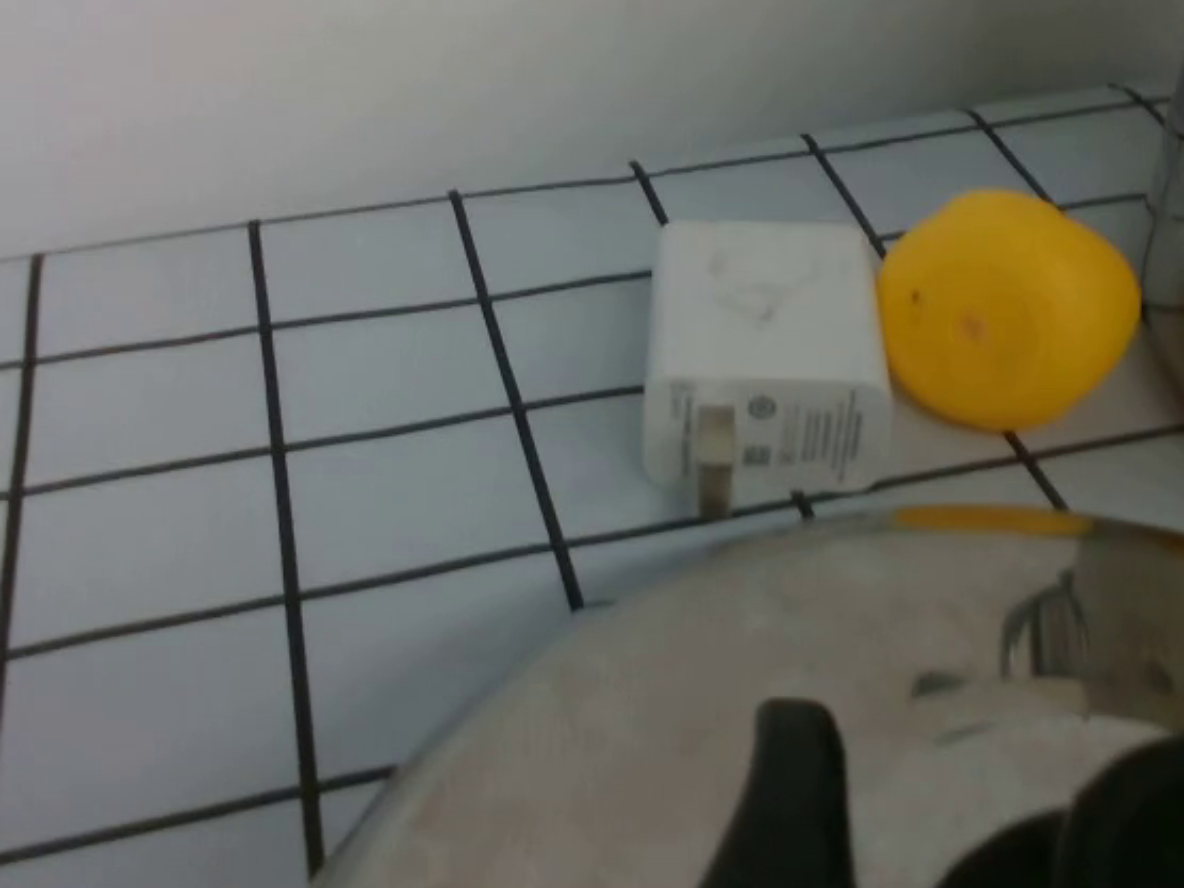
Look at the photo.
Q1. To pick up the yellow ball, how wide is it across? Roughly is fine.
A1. Around 6 cm across.

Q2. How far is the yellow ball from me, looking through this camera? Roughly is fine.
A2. Its depth is about 29 cm.

